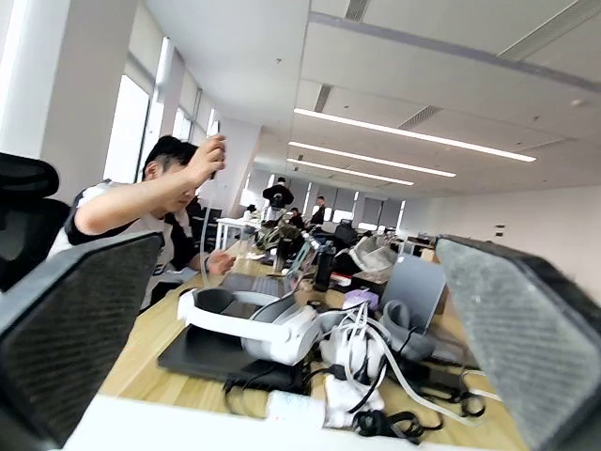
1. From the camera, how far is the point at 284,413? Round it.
About 0.42 m.
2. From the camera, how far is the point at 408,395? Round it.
About 0.57 m.
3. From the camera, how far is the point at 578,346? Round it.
About 0.05 m.
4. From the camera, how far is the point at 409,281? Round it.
About 0.95 m.
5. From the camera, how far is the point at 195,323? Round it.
About 0.56 m.
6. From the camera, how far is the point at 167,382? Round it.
About 0.47 m.
